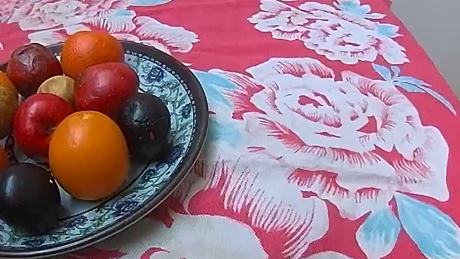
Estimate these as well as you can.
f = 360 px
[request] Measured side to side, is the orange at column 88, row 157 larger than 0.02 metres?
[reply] yes
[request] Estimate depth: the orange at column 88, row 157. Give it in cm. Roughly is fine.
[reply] 13 centimetres
